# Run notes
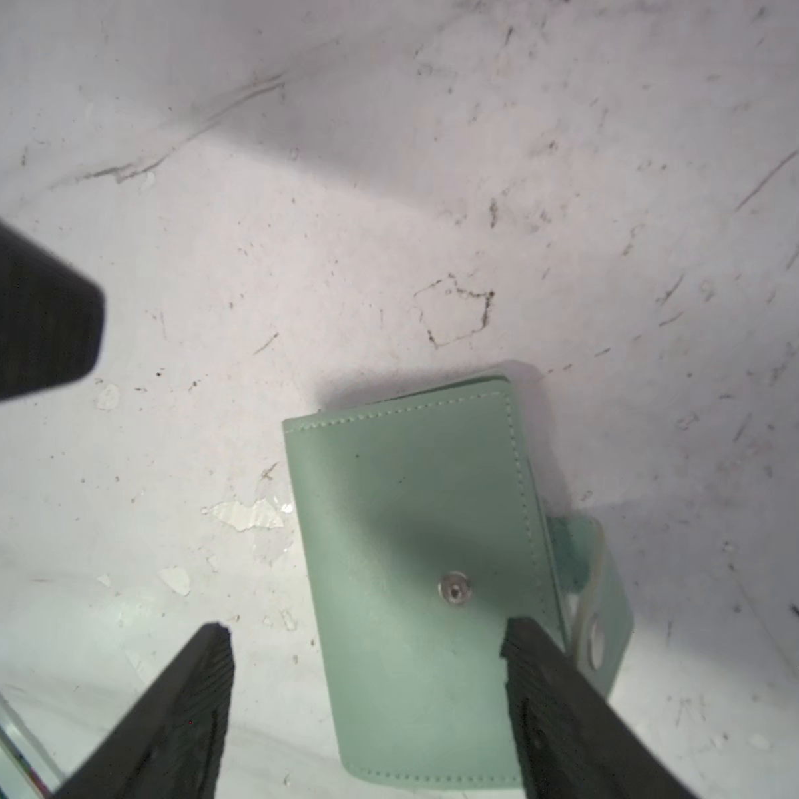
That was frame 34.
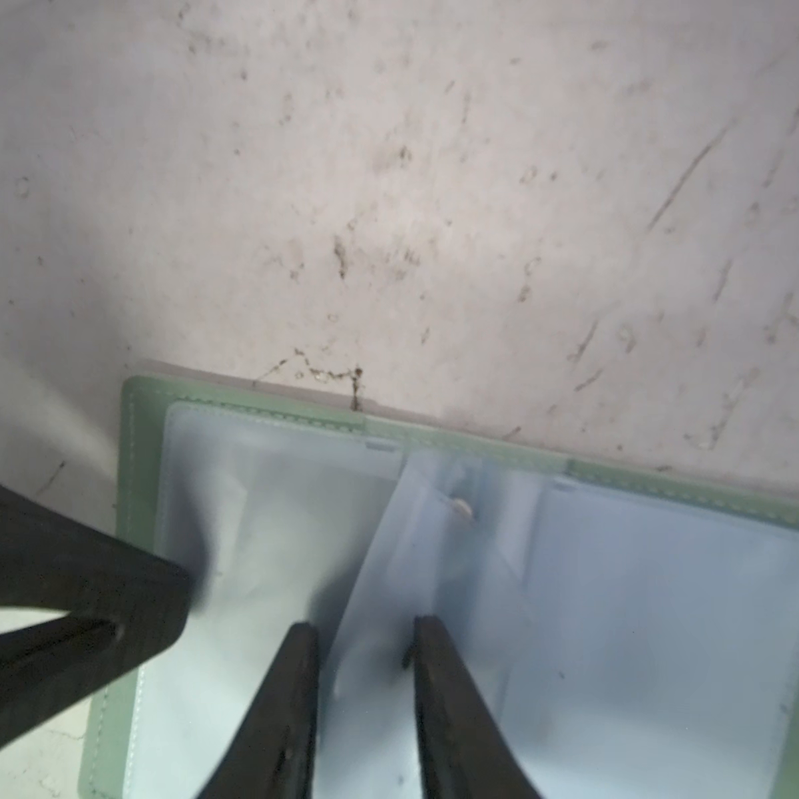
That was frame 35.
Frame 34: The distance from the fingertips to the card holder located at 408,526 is 1.4 inches.
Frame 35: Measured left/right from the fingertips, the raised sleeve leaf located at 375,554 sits 0.1 inches right.
